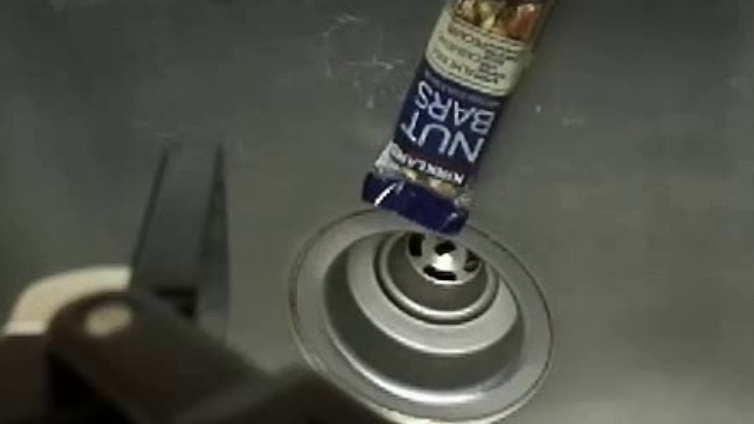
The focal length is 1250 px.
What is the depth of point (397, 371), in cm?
56.1
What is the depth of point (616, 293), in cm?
49.6
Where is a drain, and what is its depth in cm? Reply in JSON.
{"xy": [418, 305], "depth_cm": 54.5}
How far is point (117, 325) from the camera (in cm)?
11.3
